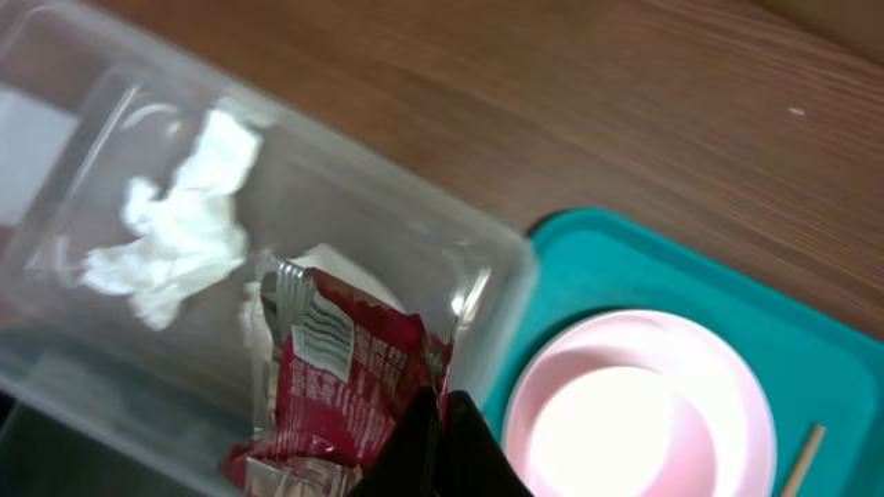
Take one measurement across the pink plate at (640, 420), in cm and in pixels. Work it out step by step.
Actual span ≈ 17.6 cm
Edges: (510, 403), (767, 403)
Apparent span = 767 − 510 = 257 px
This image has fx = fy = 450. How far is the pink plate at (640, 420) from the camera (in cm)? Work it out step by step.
Depth = focal length × actual span / apparent span = 450 × 17.6 / 257 = 30.8 cm
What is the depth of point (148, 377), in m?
0.313
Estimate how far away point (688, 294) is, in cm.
33.0
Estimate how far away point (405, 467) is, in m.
0.061
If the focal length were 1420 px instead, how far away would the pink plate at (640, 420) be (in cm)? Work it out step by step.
Depth = focal length × actual span / apparent span = 1420 × 17.6 / 257 = 97.2 cm
